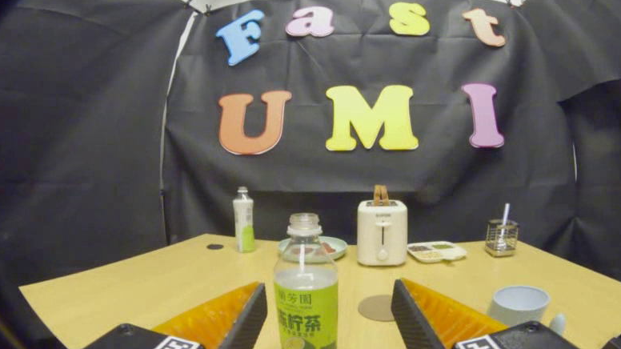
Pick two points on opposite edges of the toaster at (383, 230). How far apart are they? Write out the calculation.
Real size ≈ 11.7 cm
Opposite edges: (357, 230), (406, 230)
Apparent size = 406 − 357 = 49 px
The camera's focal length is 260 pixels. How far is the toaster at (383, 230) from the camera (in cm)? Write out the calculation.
Depth = focal length × real size ÷ apparent size = 260 × 11.7 ÷ 49 = 62.1 cm
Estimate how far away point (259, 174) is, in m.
0.925
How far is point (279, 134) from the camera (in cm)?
93.9
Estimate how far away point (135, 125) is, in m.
0.762
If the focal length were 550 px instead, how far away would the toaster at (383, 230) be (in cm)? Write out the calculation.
Depth = focal length × real size ÷ apparent size = 550 × 11.7 ÷ 49 = 131.3 cm
